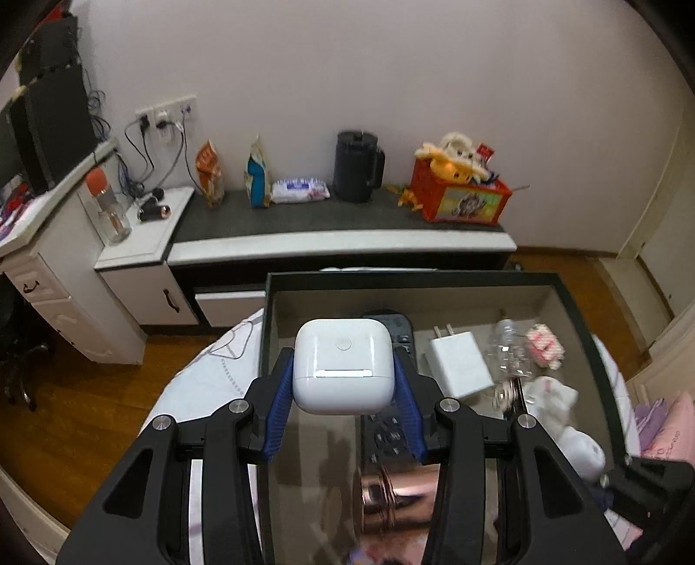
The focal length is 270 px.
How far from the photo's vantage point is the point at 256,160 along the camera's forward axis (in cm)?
71.2

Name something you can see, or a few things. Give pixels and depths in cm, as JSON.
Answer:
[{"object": "white earbud case", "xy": [343, 365], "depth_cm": 10.0}]

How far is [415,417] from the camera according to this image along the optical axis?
75 millimetres

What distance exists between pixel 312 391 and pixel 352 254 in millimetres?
666

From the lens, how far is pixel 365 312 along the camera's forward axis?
20.9cm

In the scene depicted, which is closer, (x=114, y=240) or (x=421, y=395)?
(x=421, y=395)

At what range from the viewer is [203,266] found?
2.311ft

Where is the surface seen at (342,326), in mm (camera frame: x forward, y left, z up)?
(114, -1, -17)

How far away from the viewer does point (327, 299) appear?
0.650 ft

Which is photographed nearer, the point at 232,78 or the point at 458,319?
the point at 458,319

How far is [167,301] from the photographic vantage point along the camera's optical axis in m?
0.780

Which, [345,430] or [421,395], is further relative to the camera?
[345,430]

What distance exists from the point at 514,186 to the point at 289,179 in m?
1.043

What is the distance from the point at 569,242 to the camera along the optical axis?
55.64 inches

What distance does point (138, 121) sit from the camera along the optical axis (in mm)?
591

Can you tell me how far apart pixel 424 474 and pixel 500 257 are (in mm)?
952

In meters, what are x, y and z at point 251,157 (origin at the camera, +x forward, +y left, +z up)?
(0.690, 0.262, 0.377)

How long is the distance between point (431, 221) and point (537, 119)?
751 millimetres
